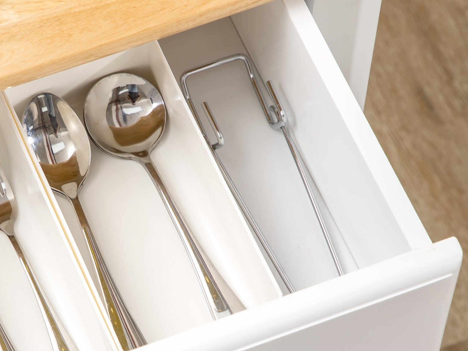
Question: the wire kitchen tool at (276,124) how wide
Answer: ~5.3 centimeters.

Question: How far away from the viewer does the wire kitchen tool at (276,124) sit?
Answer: ~82.1 centimeters.

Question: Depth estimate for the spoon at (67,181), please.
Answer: ~82.4 centimeters.

